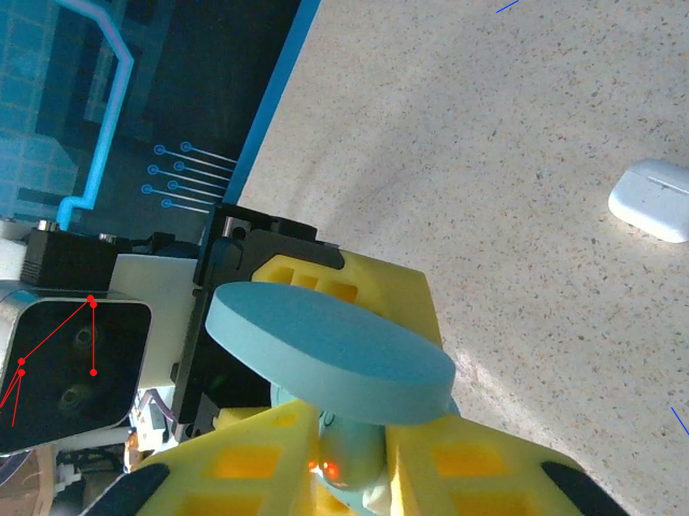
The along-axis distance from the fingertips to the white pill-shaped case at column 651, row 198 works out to twenty centimetres.
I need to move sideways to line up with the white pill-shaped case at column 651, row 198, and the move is twenty centimetres to the right.
